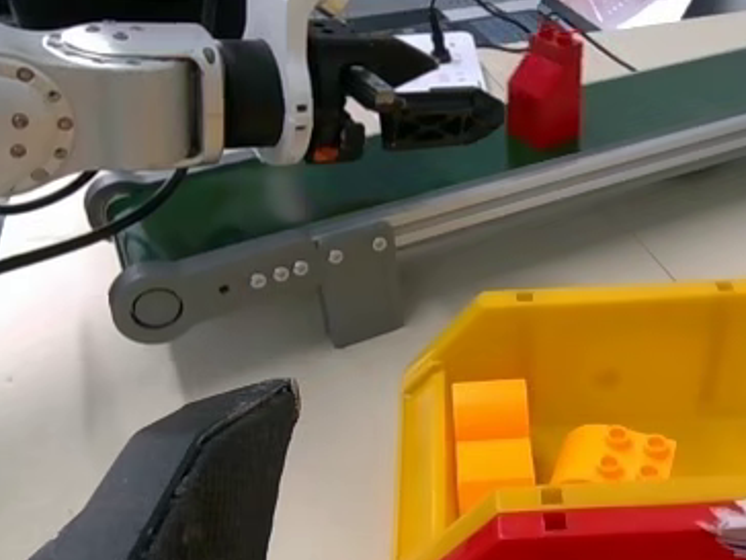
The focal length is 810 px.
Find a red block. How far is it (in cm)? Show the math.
Pixel: (548, 81)
Edges: (545, 23), (545, 148)
Span in the image = 148 - 23 = 125 px
Physical span ≈ 7.0 cm
Depth = focal length × physical span / span in the image = 810 × 7.0 / 125 = 45.4 cm
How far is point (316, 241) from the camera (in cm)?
39.8
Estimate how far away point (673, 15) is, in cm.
104.5
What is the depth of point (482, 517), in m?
0.253
